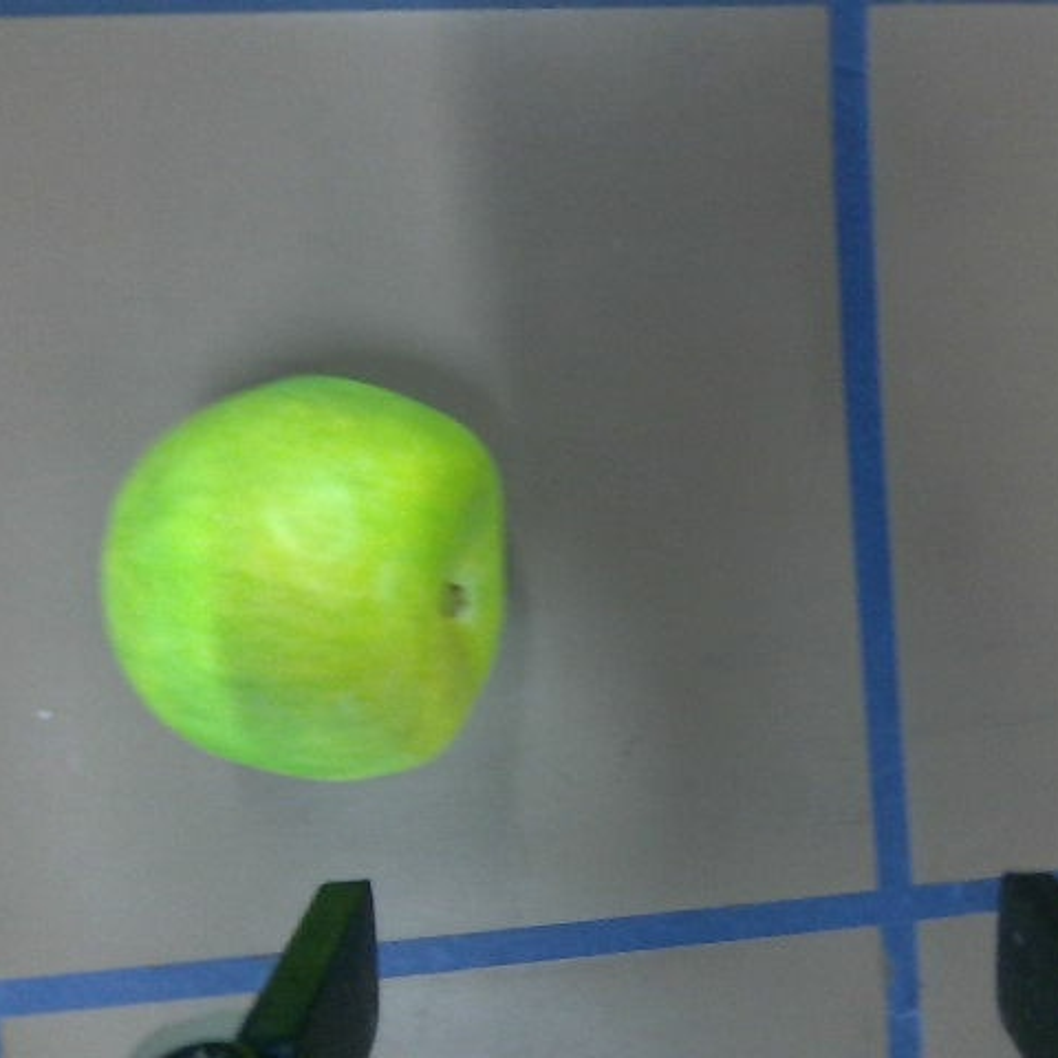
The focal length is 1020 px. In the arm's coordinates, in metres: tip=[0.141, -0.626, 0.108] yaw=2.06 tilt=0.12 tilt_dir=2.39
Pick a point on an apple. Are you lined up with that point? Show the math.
Apple: at (250, 600)
Going straight down, the gripper lands at: (606, 726)
Gap right in the picture ≈ -0.074 m
Gap up in the picture ≈ 0.044 m
Picture right, in the arm's axes = (cos(yaw), sin(yaw)) = (cos(2.06), sin(2.06)) = (-0.470, 0.883)
Picture up, in the arm's axes = (-sin(yaw), cos(yaw)) = (-0.883, -0.470)
Move = gap right × picture right + gap up × picture up = -0.074 × (-0.470, 0.883) + 0.044 × (-0.883, -0.470) = (-0.004, -0.086) m
Goal = tip + move = (0.141, -0.626) + (-0.004, -0.086) = (0.137, -0.712) m
Length of the move = √((-0.004)² + (-0.086)²) = 0.086 m
Lined up (within 0.02 m)? 0.086 ≥ 0.02, so no
